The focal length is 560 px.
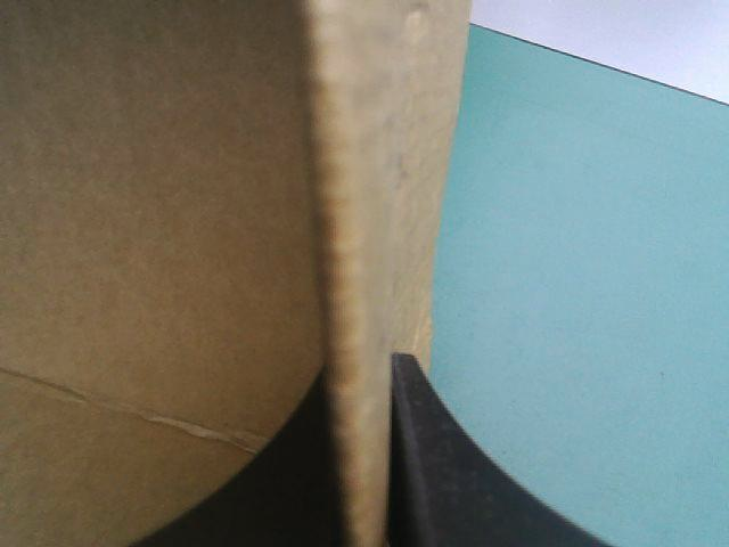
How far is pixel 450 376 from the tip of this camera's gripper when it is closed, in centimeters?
24.6

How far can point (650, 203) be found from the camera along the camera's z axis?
0.391m

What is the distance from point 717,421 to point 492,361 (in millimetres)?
132

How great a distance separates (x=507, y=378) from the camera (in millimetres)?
355

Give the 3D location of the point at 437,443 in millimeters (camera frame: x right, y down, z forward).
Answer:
(11, 29, 84)

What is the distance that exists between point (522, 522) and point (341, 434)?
0.103 ft

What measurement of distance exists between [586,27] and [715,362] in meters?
0.266

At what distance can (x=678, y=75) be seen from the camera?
0.424 meters

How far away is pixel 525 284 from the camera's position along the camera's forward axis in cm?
37.7

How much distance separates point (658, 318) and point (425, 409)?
32.2 centimetres

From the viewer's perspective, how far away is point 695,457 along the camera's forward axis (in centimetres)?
32.9

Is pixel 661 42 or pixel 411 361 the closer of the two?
pixel 411 361

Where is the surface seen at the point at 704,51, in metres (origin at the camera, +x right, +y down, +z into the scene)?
(0.258, -0.148, 0.430)

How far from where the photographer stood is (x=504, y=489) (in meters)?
0.072

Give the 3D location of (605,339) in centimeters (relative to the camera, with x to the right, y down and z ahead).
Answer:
(15.3, 5.8, 35.9)

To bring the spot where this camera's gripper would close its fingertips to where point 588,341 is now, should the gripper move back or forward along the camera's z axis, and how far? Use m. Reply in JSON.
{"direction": "forward", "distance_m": 0.237}

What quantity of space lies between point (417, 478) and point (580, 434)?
0.992 ft

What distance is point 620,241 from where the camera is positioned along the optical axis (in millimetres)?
383

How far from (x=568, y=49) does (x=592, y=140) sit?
0.267ft

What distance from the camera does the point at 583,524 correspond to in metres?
0.321

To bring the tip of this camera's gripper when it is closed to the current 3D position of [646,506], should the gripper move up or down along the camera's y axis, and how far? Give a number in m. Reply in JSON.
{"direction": "down", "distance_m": 0.115}

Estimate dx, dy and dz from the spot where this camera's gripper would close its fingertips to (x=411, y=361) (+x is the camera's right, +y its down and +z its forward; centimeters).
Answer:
(0.8, -0.9, -0.8)

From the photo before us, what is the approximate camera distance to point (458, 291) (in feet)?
1.242

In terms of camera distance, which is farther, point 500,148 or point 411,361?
point 500,148
